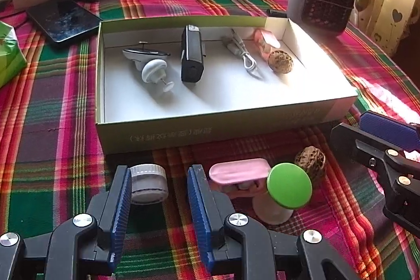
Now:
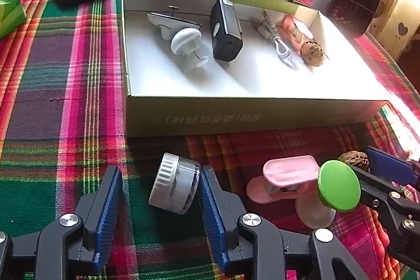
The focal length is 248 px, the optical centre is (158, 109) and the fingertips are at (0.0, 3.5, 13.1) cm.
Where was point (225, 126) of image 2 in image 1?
[185, 139]
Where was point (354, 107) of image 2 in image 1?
[319, 107]
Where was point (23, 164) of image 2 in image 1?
[30, 180]
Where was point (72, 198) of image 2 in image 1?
[65, 202]
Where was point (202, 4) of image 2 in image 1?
[173, 33]
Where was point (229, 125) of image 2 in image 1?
[188, 138]
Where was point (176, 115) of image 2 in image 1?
[137, 135]
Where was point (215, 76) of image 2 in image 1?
[181, 98]
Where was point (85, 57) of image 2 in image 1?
[74, 93]
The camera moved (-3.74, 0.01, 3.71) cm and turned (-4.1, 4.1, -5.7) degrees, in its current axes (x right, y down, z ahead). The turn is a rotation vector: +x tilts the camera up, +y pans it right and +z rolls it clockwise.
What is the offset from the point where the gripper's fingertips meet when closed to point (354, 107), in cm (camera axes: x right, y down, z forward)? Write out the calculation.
Match in image 1: (319, 107)
Lens distortion: too large to triangulate
Estimated depth ≈ 15.6 cm
Right of the camera ≈ 16.0 cm
Down from the camera ≈ -0.2 cm
From the fingertips = (right, down, depth) - fingertips = (16.0, -0.2, 15.6) - (0.0, 3.5, 13.1) = (16.0, -3.7, 2.5) cm
Between the fingers? no
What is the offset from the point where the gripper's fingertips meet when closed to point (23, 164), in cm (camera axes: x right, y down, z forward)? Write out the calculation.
Match in image 1: (30, 180)
Lens distortion: too large to triangulate
Estimated depth ≈ 12.5 cm
Right of the camera ≈ -7.8 cm
Down from the camera ≈ 3.2 cm
From the fingertips = (right, down, depth) - fingertips = (-7.8, 3.2, 12.5) - (0.0, 3.5, 13.1) = (-7.8, -0.3, -0.6) cm
Between the fingers? no
